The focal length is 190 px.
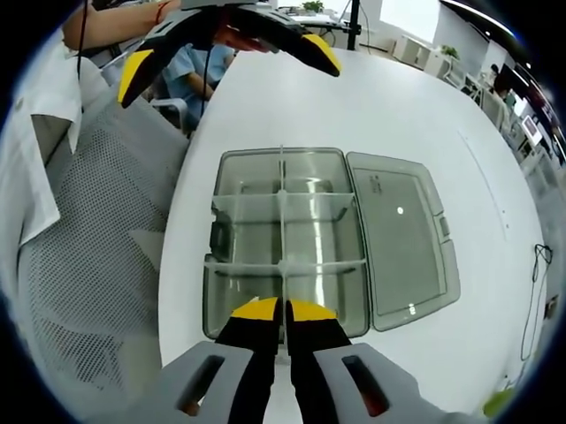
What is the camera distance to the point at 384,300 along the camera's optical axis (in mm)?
125

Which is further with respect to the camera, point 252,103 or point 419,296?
point 252,103

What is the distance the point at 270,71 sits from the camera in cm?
34.5

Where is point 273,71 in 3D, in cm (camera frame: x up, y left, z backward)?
(33.6, 2.3, -34.1)

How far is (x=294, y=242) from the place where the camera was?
0.176 metres

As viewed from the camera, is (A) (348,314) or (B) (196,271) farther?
(B) (196,271)

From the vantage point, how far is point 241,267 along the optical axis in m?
0.125

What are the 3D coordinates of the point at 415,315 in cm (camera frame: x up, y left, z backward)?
(-8.4, -11.1, -11.2)

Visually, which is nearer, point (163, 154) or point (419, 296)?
point (419, 296)

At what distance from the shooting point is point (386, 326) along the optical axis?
10.7 centimetres

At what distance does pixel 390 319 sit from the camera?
0.370ft

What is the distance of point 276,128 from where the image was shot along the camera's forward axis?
245 mm

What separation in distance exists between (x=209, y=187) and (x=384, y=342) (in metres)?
0.253

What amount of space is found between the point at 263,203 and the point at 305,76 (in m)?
0.351

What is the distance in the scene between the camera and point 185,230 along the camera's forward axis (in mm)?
184

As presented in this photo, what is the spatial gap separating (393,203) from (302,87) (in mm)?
282

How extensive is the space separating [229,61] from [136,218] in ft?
3.873
